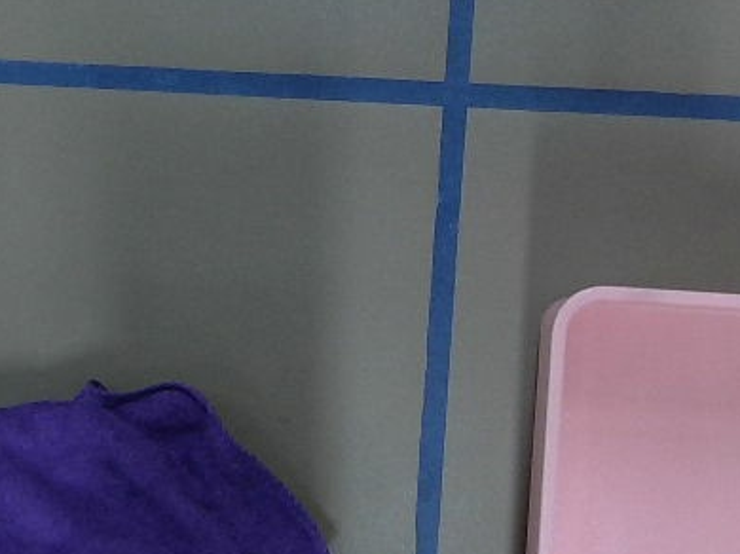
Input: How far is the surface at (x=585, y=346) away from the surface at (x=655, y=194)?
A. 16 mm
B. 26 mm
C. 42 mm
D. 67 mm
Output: D
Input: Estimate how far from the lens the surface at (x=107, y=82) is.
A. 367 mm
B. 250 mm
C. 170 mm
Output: A
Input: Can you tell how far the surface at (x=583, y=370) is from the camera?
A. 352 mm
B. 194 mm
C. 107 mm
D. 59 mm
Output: A
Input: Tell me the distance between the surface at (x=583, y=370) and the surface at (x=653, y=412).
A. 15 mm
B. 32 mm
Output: B
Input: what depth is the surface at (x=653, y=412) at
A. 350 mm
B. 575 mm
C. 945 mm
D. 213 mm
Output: A
